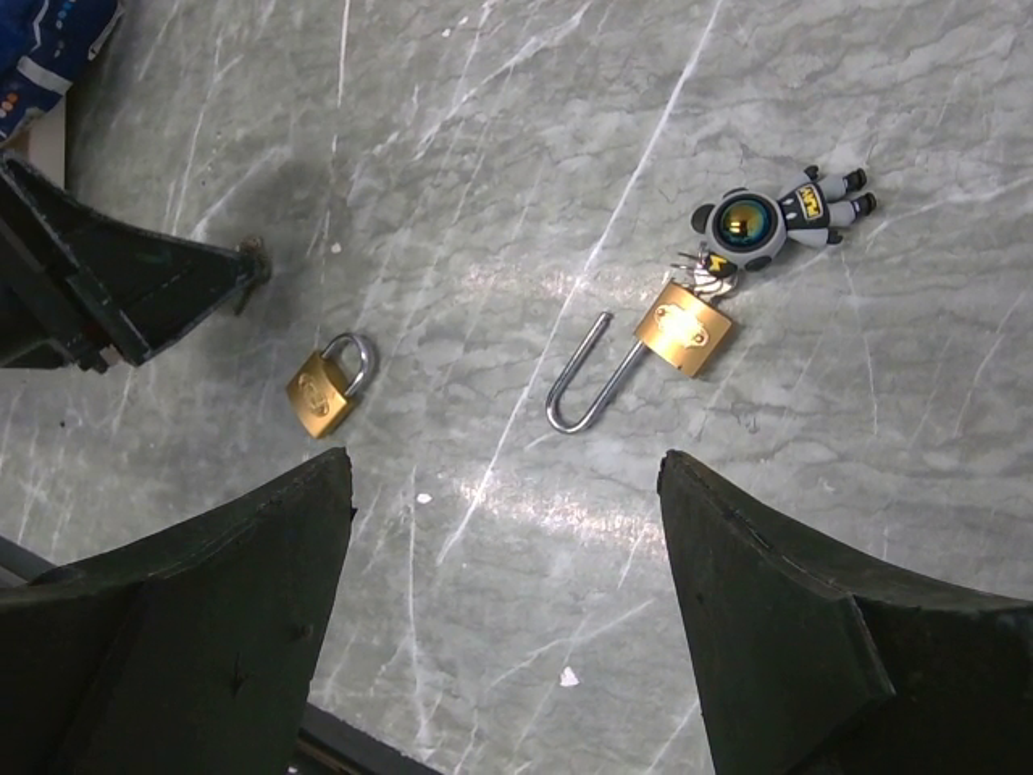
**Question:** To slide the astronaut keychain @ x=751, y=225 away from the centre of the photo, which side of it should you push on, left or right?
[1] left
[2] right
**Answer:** [1] left

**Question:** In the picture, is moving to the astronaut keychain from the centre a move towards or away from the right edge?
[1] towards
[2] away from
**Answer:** [1] towards

